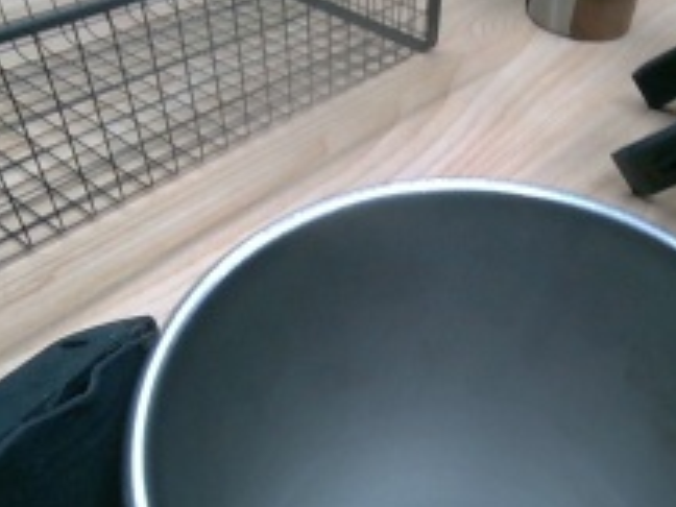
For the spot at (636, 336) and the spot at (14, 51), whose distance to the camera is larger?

the spot at (14, 51)

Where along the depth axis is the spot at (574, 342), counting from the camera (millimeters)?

approx. 117 mm

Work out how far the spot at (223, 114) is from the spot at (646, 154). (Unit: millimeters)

approx. 197 mm

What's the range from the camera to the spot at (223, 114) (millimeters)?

approx. 343 mm

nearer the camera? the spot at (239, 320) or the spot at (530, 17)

the spot at (239, 320)

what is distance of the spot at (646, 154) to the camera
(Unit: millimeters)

approx. 274 mm

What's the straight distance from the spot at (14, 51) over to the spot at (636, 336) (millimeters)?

approx. 376 mm

